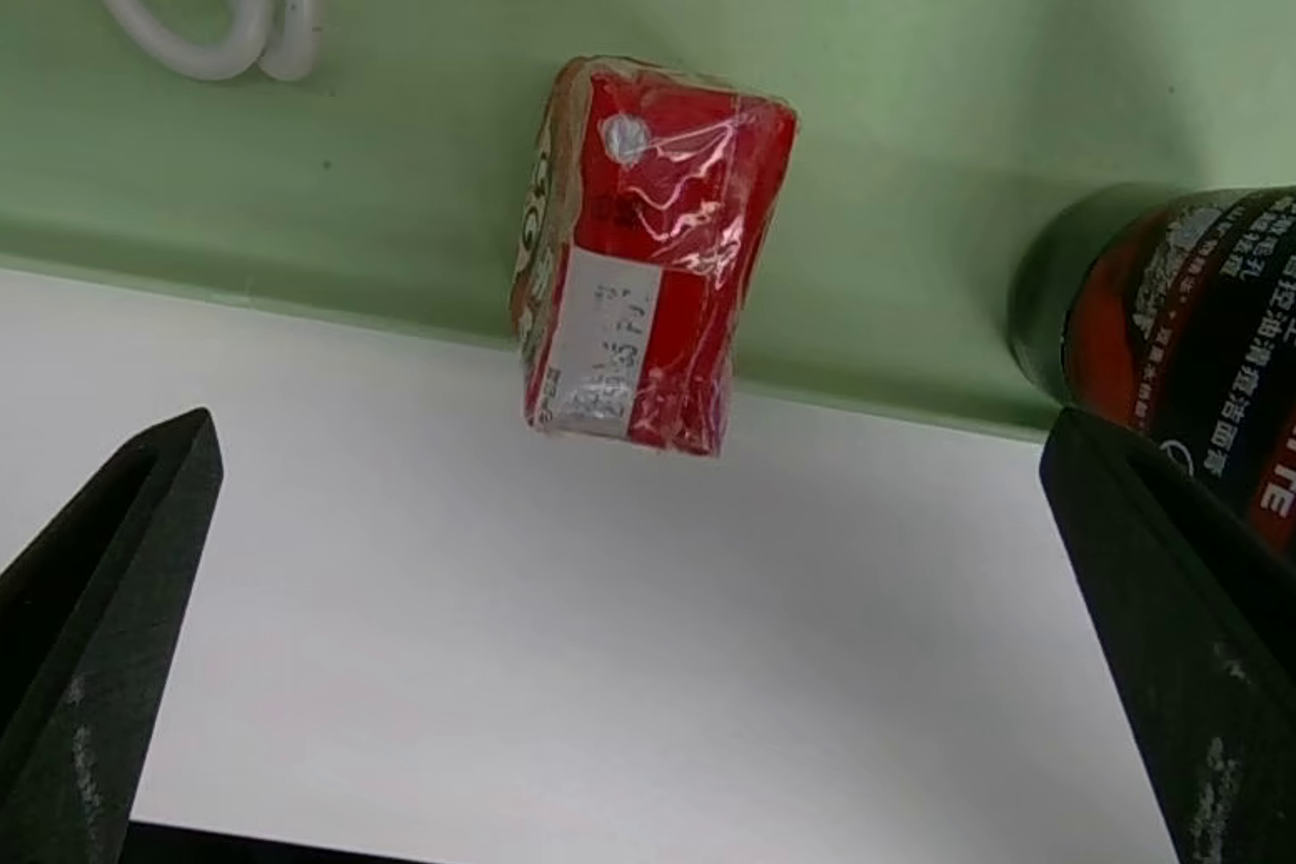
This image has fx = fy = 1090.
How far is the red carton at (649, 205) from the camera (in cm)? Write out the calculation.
Actual size ≈ 4.5 cm
Edges: (595, 434), (681, 74)
Size in pixels = √((681 - 595)² + (434 - 74)²) = 370 px
Distance from the camera = focal length · actual size / size in pixels = 1090 · 4.5 / 370 = 13.3 cm
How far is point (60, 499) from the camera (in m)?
0.24
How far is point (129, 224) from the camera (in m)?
0.22
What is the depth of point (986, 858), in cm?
27.8
